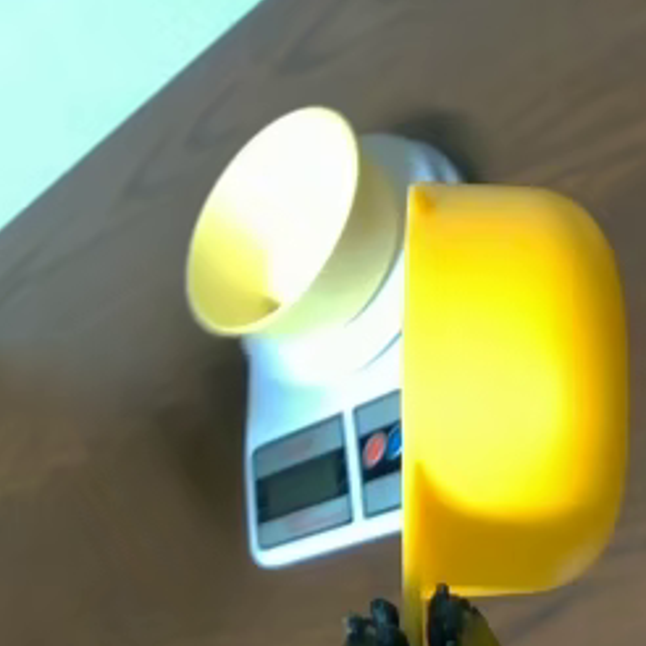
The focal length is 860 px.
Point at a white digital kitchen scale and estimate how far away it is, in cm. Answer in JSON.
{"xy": [326, 439], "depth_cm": 42.4}
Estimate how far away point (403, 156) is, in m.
0.434
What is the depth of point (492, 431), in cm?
10.1
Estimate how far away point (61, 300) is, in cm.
75.3
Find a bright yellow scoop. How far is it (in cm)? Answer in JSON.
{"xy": [513, 290], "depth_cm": 10.4}
